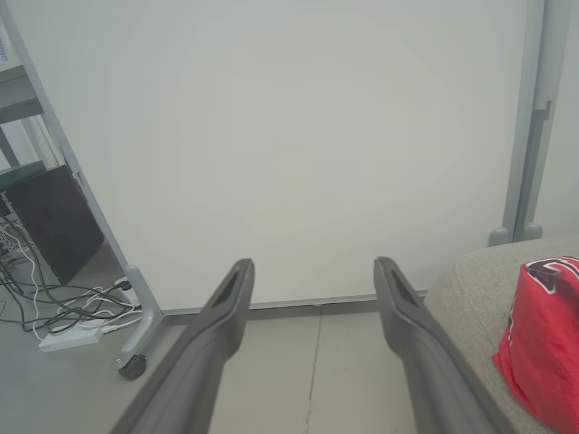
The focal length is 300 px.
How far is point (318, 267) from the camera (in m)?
0.782
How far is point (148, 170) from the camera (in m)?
0.687
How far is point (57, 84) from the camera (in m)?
0.607
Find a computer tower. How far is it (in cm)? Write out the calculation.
Location: (43, 205)
Endpoints: (15, 185), (63, 283)
Apparent size = sqrt((63 - 15)^2 + (283 - 185)^2) = 109 px
True size: about 46.4 cm
Distance = focal length * true size / apparent size = 300 * 46.4 / 109 = 127.7 cm
